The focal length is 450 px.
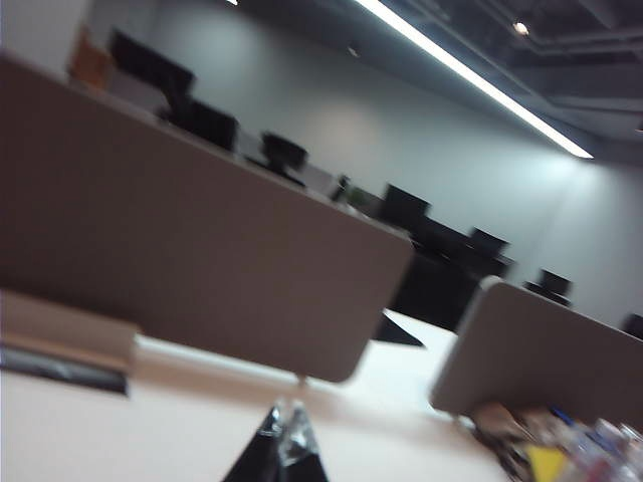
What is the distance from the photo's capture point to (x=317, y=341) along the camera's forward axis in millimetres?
861

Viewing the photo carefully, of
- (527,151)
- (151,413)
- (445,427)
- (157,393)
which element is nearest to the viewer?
(151,413)

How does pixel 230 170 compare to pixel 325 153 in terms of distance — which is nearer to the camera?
pixel 230 170

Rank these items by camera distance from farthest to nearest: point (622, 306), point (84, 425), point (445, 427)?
point (622, 306) > point (445, 427) > point (84, 425)

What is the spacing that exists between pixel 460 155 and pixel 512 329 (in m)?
5.294

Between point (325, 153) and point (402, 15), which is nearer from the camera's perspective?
point (402, 15)

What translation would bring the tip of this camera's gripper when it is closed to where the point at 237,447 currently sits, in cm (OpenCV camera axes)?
(-11.9, 24.7, 54.2)

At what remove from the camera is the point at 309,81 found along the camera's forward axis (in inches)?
225.41

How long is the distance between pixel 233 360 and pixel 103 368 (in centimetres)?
24.4

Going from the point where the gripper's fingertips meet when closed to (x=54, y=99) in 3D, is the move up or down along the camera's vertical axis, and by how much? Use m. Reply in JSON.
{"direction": "up", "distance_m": 0.224}

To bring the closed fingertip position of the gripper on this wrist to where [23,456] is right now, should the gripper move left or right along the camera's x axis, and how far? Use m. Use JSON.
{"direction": "left", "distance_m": 0.309}

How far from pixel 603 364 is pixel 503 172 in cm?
528.6

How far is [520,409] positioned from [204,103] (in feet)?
7.655

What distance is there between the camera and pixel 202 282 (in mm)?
748

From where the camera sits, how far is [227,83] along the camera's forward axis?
562.7 centimetres

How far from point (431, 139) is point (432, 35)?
1269mm

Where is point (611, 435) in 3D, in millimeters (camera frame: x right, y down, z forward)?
(419, 288, 681)

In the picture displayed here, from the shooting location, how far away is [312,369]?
0.877 m

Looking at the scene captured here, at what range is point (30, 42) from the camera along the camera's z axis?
6.432 feet

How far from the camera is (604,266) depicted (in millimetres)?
5241

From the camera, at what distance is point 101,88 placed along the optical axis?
12.445 ft

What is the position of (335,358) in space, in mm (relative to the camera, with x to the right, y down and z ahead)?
(10, 227, 887)

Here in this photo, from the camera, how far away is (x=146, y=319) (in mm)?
736

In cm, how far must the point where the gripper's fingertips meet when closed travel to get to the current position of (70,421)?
56.9

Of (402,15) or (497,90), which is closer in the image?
(402,15)

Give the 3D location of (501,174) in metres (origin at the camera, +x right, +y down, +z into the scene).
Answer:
(2.261, -0.899, 6.022)

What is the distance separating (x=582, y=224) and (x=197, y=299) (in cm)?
597.7
